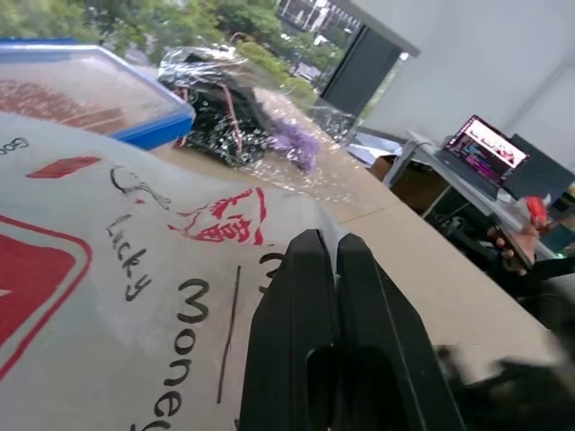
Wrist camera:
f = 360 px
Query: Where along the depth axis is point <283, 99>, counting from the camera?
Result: 59.9 centimetres
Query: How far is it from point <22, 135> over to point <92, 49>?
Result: 27.0 centimetres
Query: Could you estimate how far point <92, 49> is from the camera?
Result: 36.0 centimetres
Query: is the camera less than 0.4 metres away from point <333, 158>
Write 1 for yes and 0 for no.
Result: 0
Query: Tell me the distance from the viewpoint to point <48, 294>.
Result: 11.5 centimetres
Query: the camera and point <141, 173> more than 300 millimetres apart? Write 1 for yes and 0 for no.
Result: 0
